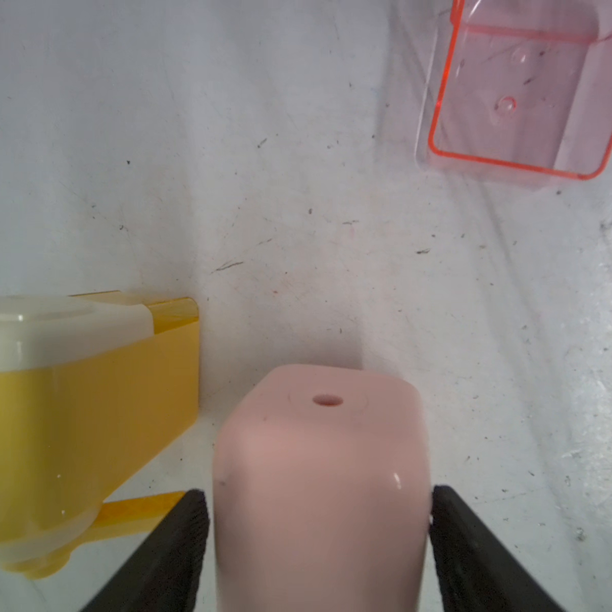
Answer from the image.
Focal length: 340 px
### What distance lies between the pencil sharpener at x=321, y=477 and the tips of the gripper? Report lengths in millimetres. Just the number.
30

